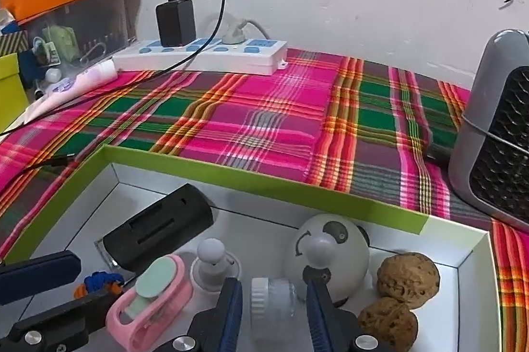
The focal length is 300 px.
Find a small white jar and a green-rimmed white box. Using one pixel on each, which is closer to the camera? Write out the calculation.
Small white jar: at (271, 307), depth ≈ 11.3 cm
Green-rimmed white box: at (253, 183), depth ≈ 15.4 cm
Comparison: 11.3 < 15.4
Closer: small white jar
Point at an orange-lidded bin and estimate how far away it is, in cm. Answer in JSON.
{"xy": [66, 1], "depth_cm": 28.4}
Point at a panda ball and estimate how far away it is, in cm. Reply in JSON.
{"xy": [328, 255], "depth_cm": 13.2}
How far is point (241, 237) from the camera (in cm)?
16.5
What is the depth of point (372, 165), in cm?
20.9
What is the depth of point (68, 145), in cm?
23.6
